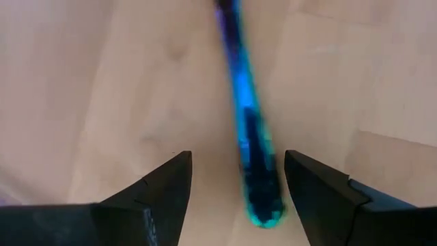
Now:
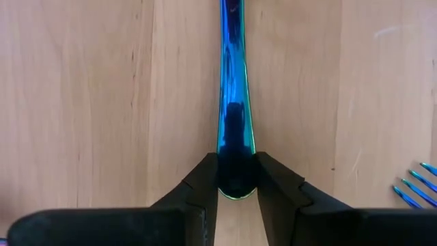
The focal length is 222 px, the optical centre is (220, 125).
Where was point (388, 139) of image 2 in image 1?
hidden
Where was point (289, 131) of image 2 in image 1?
[209, 135]
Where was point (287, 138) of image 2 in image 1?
[207, 141]
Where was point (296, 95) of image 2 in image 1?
[222, 104]
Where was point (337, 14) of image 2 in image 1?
[273, 40]
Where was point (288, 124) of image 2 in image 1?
[210, 129]
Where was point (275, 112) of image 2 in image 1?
[201, 116]
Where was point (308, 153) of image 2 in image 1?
[223, 158]
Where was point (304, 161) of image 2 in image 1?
[217, 165]
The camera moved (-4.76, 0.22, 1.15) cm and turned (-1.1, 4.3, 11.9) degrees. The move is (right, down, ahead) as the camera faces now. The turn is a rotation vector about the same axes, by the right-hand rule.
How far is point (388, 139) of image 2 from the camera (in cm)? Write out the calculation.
Match in image 1: hidden, so can't triangulate
Estimated depth ≈ 10.7 cm
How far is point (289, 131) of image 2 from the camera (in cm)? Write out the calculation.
Match in image 1: (209, 135)
Lens distortion: small
With the camera's turn undone = (209, 135) rotated by (1.1, -4.3, -11.9) degrees = (194, 135)
Parallax in x = 194 - 289 = -95 px
Pixels from centre = 194 - 220 = -26 px
Depth = (focal length * move right - pixels from centre * move ahead) / parallax = (222 * (-4.76) - (-26) * 1.15) / (-95) = (-1056.72 - (-29.9)) / (-95) = -1026.82 / (-95) = 10.8 cm
